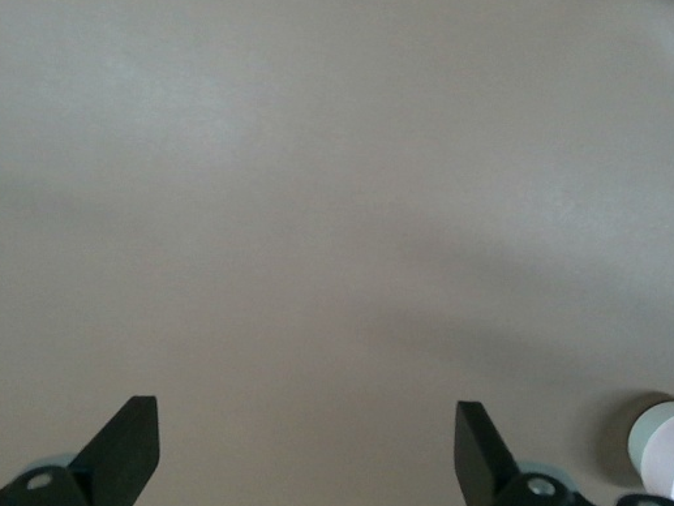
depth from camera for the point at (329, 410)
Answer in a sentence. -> Seen from the camera, the point at (329, 410) lies at a depth of 22.2 inches.
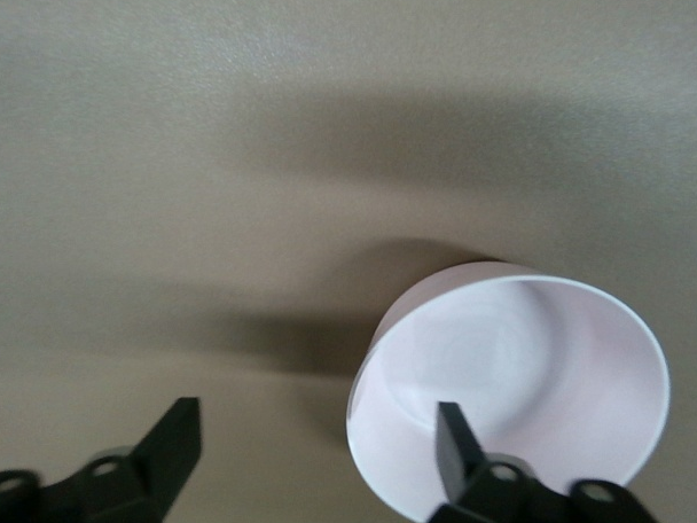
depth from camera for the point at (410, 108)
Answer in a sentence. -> Seen from the camera, the point at (410, 108) lies at a depth of 6.8 inches.
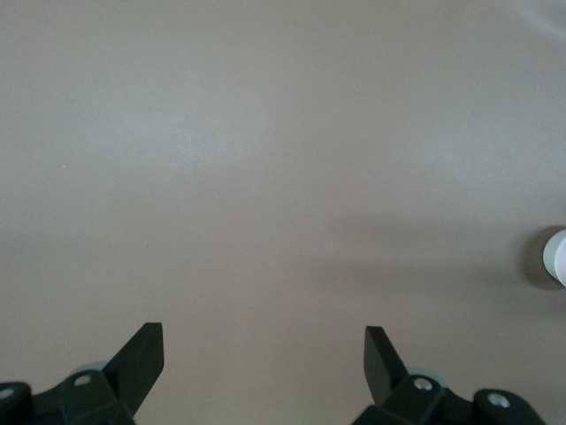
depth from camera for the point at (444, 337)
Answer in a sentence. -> Seen from the camera, the point at (444, 337) lies at a depth of 25.2 inches.
